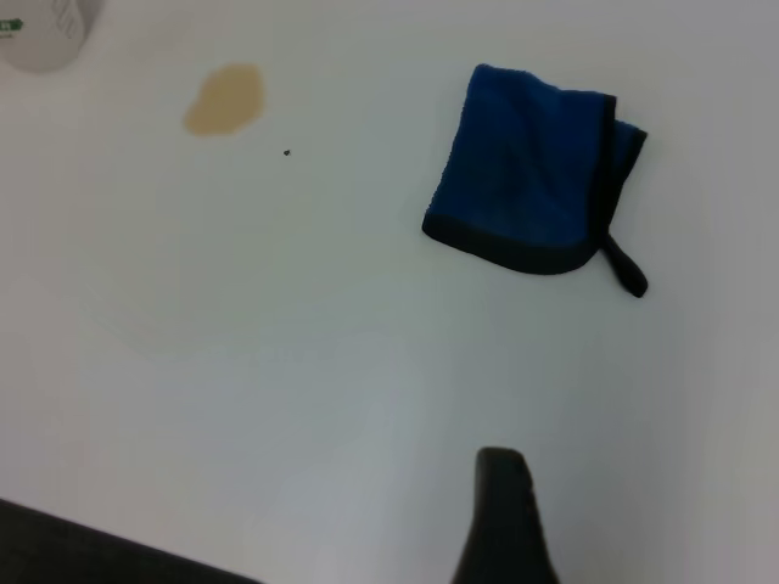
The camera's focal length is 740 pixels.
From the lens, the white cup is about 0.463 m away.
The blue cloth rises 0.018 m from the table.
